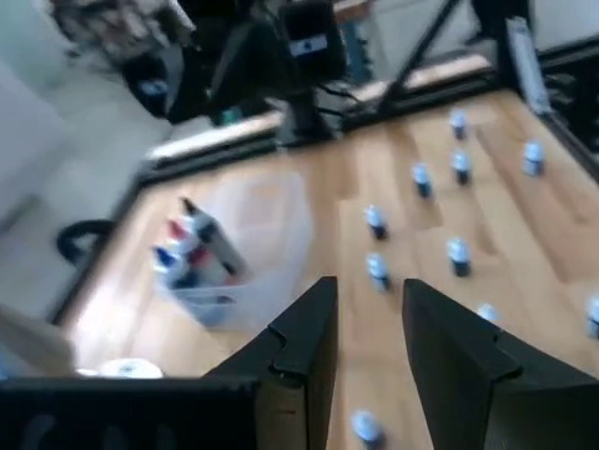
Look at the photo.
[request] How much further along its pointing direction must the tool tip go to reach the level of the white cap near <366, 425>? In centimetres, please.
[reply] 15
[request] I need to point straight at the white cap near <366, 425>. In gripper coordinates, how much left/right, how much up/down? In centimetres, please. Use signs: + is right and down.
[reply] (1, 20)
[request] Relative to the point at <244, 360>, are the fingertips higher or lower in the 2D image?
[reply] higher
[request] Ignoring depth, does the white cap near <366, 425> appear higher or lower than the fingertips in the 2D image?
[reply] lower
